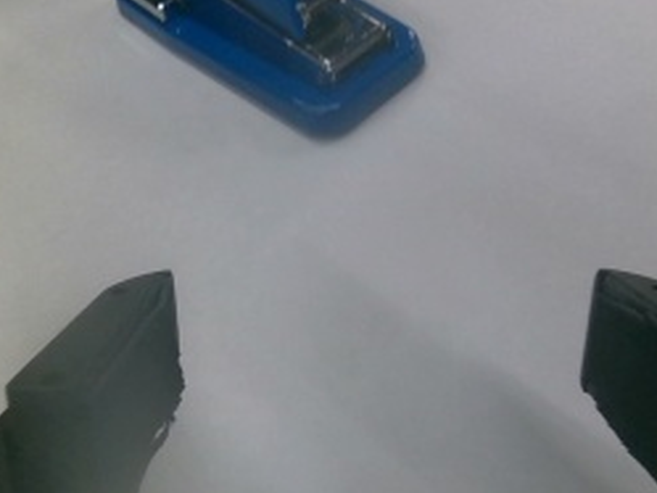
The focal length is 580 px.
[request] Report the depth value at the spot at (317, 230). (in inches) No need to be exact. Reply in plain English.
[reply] Looks like 6 inches.
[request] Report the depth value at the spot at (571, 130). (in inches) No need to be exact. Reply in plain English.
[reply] Looks like 7 inches.
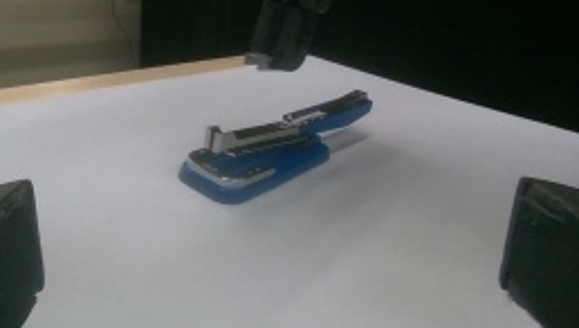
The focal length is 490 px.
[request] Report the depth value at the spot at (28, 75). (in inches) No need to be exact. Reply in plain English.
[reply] Looks like 62 inches.
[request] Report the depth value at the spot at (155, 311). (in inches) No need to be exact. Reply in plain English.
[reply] Looks like 9 inches.
